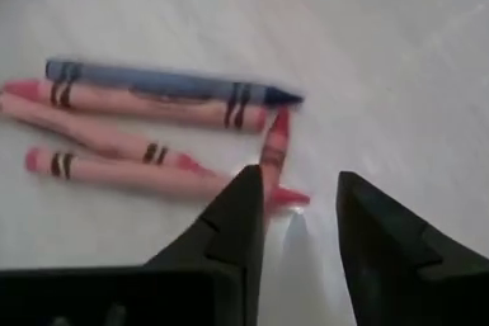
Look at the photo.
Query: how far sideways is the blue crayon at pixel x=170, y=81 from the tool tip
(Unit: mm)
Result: 47 mm left, roughly.
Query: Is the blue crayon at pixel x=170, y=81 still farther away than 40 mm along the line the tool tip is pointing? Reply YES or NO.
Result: YES
